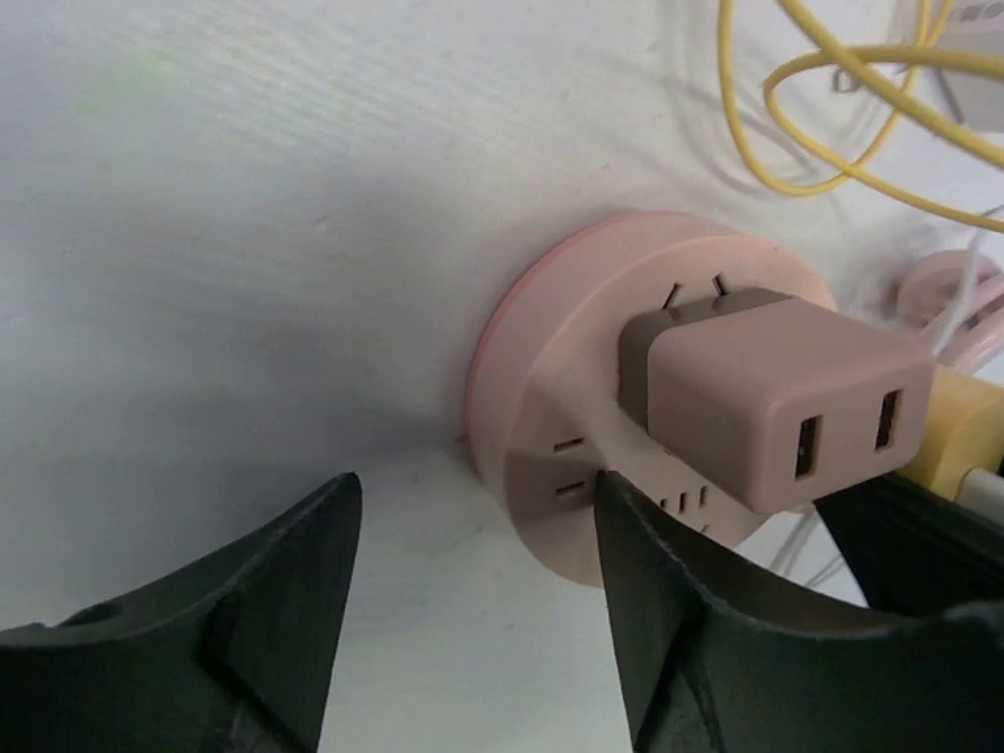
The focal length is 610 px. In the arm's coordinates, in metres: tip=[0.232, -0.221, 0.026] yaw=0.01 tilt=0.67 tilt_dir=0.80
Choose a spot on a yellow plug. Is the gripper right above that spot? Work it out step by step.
Yellow plug: at (963, 438)
Where the gripper would land: (478, 482)
Error right in the image ≈ 0.084 m
Error up in the image ≈ 0.019 m
Image right, in the arm's axes = (cos(yaw), sin(yaw)) = (cos(0.01), sin(0.01)) = (1.000, 0.010)
Image up, in the arm's axes = (-sin(yaw), cos(yaw)) = (-0.010, 1.000)
Move = error right * image right + error up * image up = 0.084 * (1.000, 0.010) + 0.019 * (-0.010, 1.000) = (0.084, 0.020) m
New position = tip + move = (0.232, -0.221) + (0.084, 0.020) = (0.316, -0.201) m
Length of the move = sqrt(0.084^2 + 0.020^2) = 0.086 m
Lined up (within 0.02 m)? 0.086 >= 0.02, so no
